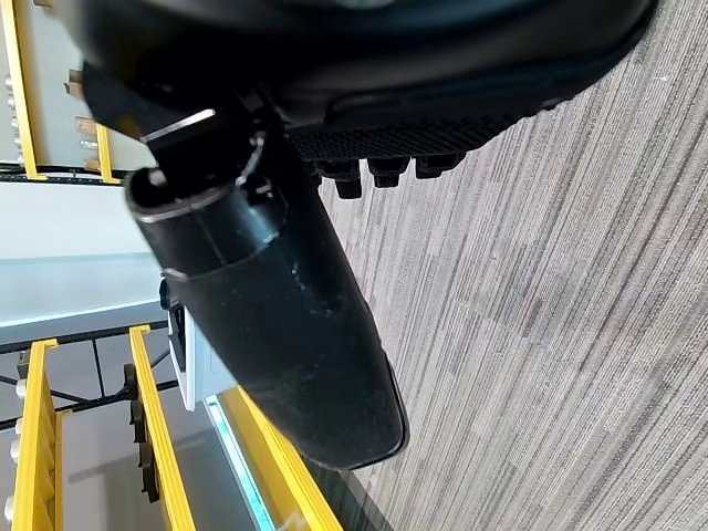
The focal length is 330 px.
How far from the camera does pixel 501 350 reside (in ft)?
2.323

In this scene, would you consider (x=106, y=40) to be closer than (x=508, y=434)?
Yes

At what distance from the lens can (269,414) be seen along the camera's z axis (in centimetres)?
8.0

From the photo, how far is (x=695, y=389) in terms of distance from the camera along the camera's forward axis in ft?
1.499

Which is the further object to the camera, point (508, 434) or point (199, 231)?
point (508, 434)

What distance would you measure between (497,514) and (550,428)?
267 mm

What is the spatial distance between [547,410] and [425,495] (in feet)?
1.579

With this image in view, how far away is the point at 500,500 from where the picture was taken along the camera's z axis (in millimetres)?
729

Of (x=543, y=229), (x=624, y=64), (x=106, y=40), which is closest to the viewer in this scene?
(x=106, y=40)

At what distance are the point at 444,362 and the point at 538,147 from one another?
52.0 cm

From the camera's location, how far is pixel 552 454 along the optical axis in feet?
2.067

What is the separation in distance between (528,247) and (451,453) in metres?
0.543

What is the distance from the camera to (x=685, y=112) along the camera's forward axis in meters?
0.448

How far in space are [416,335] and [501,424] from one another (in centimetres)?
29.1

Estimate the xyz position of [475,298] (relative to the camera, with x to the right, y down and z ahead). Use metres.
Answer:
(0.275, 0.054, 0.756)

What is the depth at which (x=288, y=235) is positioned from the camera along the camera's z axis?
0.061 metres

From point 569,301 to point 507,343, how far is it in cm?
15.5

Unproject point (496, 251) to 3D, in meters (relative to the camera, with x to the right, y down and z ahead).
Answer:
(0.300, -0.047, 0.703)

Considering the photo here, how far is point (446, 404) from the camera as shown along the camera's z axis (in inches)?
33.21

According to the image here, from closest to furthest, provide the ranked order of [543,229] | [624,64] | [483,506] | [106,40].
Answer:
[106,40], [624,64], [543,229], [483,506]

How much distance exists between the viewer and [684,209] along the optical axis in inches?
18.05

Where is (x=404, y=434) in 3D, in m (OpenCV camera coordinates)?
(0.015, 0.046, 0.097)

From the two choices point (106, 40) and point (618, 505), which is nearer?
point (106, 40)
